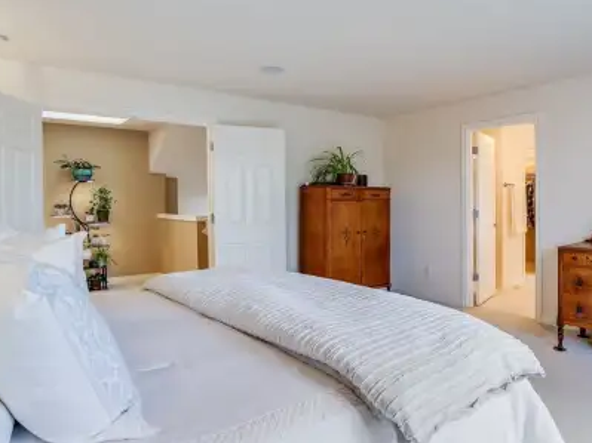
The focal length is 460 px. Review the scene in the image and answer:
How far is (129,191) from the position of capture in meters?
6.72

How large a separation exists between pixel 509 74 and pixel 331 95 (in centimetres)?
159

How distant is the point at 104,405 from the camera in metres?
0.96

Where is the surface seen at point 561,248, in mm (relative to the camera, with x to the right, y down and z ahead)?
(2002, 200, 3339)

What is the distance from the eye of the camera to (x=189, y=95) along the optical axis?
4147 millimetres

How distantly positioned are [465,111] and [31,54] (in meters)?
3.78

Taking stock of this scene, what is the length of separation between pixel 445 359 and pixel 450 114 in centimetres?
396

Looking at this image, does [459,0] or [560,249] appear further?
[560,249]

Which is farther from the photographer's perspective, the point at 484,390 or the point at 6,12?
the point at 6,12

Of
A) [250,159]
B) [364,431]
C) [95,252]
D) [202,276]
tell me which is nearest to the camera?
[364,431]

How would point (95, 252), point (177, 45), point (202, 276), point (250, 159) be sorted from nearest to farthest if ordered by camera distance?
point (202, 276), point (177, 45), point (250, 159), point (95, 252)

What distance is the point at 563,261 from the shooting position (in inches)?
132

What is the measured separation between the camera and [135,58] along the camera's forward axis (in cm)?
332

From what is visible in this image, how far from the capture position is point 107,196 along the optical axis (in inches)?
254

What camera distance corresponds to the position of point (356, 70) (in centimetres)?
353

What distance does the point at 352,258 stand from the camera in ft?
15.3

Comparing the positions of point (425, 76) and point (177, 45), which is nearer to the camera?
point (177, 45)

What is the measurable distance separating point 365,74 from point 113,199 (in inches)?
172

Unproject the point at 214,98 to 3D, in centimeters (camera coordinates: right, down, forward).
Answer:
(-75, -115, 428)

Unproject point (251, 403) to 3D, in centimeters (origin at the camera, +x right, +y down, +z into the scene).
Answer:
(-10, 43, 109)

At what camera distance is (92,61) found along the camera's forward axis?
339 centimetres

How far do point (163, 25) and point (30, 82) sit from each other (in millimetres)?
1417

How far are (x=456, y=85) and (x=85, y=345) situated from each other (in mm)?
3750
